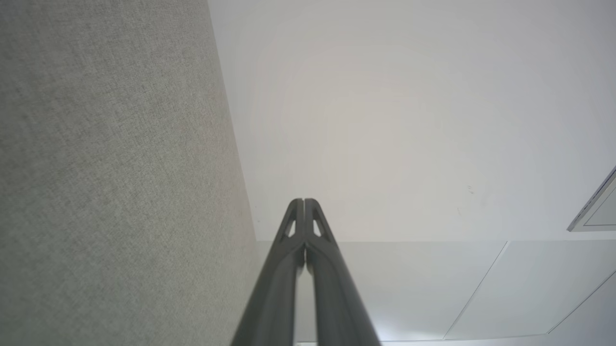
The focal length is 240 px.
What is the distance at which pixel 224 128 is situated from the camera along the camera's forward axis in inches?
13.62

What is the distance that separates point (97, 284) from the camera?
13.8 centimetres

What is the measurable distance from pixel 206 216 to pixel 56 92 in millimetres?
190

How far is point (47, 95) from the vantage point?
0.362 ft

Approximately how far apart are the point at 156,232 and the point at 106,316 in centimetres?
6.2

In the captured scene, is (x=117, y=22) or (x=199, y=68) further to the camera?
(x=199, y=68)

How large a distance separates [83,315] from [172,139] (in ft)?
0.457

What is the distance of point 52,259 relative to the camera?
0.369 ft

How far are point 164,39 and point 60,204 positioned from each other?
6.24 inches

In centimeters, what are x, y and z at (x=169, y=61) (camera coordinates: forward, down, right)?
(21.1, -9.3, -12.5)

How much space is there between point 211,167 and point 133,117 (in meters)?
0.133

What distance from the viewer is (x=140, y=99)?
0.173 meters

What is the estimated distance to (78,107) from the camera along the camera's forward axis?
0.126 m

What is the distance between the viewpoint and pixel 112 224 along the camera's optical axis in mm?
148

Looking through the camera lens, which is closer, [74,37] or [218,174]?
[74,37]

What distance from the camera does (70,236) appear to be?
0.400 feet

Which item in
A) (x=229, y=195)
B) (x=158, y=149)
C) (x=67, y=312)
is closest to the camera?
(x=67, y=312)

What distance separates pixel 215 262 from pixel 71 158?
0.220 meters

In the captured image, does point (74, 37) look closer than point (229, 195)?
Yes

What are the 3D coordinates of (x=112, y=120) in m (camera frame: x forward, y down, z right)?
(0.148, -0.028, -0.126)

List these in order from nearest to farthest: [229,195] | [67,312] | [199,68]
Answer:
[67,312]
[199,68]
[229,195]

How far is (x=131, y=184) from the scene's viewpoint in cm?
16.3

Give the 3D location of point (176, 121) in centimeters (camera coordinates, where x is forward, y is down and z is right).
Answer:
(21.8, -4.0, -12.2)
